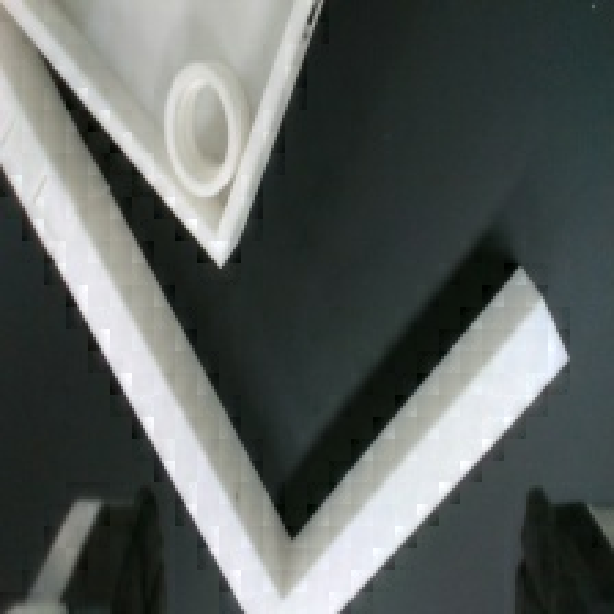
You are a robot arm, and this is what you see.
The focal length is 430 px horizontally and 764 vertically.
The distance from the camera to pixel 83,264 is 21.3 cm.
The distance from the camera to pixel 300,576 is 22.7 cm.
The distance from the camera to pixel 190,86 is 19.5 cm.
